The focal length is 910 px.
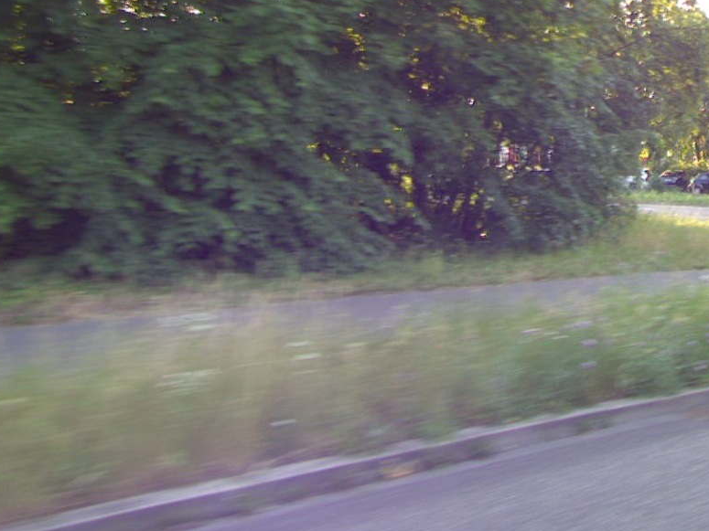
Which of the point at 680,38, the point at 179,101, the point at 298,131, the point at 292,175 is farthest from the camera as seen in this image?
the point at 680,38

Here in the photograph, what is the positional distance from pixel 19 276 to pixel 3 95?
1.74 m

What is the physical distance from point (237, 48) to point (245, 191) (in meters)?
1.55

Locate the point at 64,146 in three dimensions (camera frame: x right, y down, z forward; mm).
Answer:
(-2781, -1148, 9498)

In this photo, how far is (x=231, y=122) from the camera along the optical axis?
33.5 feet

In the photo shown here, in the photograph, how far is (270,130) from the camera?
10516mm

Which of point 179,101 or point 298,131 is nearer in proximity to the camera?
point 179,101

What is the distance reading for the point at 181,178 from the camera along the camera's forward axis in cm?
1033

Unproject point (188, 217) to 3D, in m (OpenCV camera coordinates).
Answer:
(-1.73, -0.52, 10.26)

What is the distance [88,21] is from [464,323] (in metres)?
5.43

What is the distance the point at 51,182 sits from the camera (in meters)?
9.98

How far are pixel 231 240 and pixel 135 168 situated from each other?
1286 mm

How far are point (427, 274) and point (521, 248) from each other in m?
3.48

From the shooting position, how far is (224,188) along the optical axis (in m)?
10.9

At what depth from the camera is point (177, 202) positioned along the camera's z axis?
10172 millimetres

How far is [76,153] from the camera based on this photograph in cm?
970

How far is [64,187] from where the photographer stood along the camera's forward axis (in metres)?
9.51

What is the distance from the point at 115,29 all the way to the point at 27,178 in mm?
1692

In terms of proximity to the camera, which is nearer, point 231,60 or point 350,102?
point 231,60

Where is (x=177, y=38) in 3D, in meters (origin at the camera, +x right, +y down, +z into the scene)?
(-1.87, -2.37, 10.16)

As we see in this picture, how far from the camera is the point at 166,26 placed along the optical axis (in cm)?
1004

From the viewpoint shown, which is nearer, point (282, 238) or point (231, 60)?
point (231, 60)

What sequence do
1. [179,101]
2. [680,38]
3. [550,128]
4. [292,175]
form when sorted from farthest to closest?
[680,38] > [550,128] > [292,175] > [179,101]
